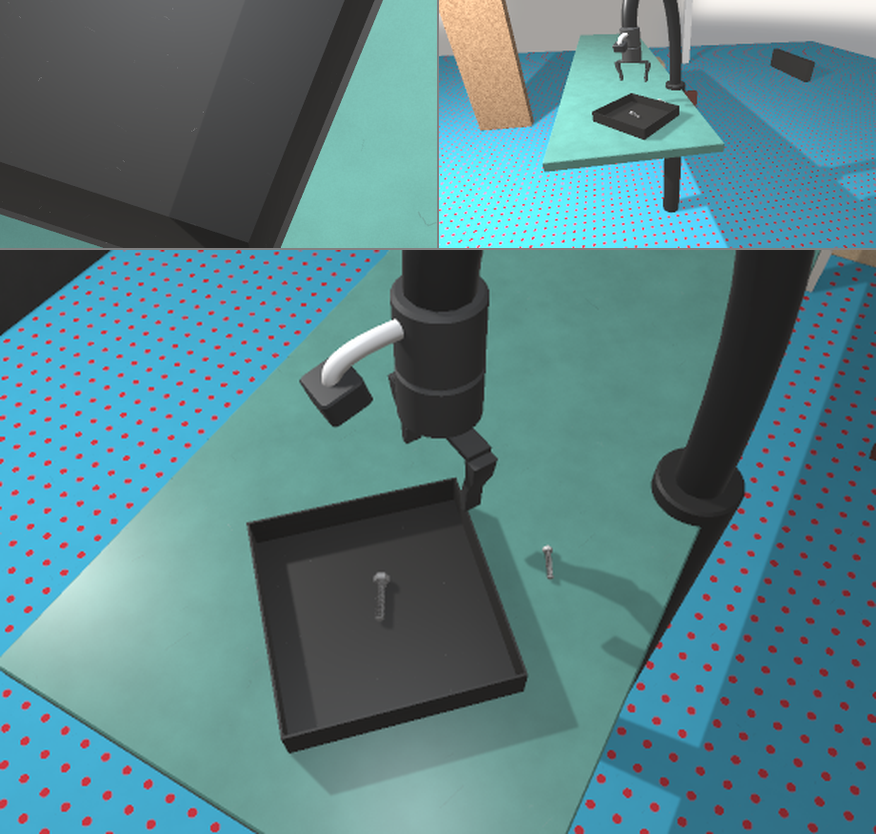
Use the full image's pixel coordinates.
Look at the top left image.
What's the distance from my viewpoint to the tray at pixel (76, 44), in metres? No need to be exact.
0.22
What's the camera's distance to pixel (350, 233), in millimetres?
245
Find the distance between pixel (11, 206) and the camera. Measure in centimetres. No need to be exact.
20
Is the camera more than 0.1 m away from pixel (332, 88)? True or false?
true
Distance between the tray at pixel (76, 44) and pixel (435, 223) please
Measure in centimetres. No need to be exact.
15
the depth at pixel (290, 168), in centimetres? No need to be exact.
22
